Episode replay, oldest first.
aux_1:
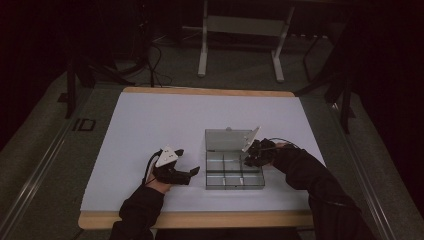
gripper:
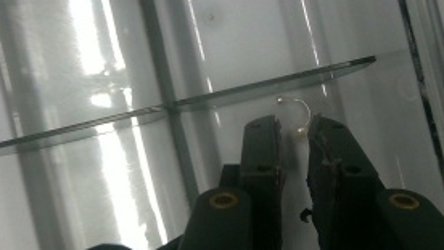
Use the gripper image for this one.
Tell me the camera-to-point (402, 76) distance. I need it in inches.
4.5
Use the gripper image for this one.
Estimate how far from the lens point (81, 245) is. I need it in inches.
4.7
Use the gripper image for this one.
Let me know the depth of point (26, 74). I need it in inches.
4.7
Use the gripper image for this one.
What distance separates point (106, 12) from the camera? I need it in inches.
4.7
